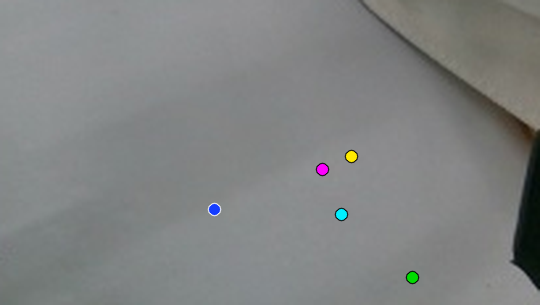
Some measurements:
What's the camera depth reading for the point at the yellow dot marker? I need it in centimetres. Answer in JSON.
{"result_cm": 16.4}
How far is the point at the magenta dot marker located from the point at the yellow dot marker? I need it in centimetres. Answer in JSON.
{"result_cm": 1.0}
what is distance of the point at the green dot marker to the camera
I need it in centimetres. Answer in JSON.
{"result_cm": 16.1}
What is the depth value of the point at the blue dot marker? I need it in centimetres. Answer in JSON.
{"result_cm": 14.6}
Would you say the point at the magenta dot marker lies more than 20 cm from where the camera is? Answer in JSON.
{"result": false}
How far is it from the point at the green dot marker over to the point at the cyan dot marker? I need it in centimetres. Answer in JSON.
{"result_cm": 2.5}
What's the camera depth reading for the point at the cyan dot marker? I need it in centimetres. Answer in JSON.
{"result_cm": 15.8}
